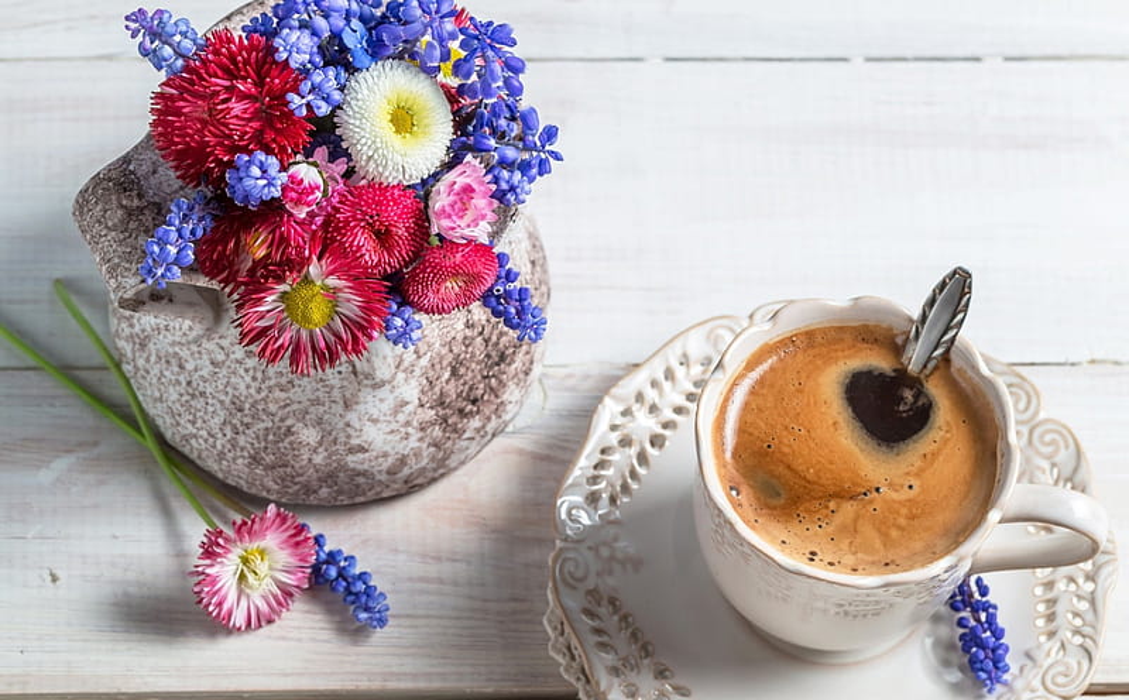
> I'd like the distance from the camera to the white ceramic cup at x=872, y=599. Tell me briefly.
I'd estimate 54.2 cm.
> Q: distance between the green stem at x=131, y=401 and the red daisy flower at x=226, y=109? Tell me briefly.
The distance is about 17.0 cm.
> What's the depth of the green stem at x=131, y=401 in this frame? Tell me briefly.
Close to 64.5 cm.
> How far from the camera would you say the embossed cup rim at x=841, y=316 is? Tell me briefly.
Its depth is about 57.6 cm.
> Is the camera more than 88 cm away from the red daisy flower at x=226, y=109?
nope
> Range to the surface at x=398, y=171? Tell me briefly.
It's 51.0 cm away.
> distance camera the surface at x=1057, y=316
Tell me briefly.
Close to 68.2 cm.
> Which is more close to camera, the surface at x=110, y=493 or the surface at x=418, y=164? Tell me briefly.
The surface at x=418, y=164 sits closer.
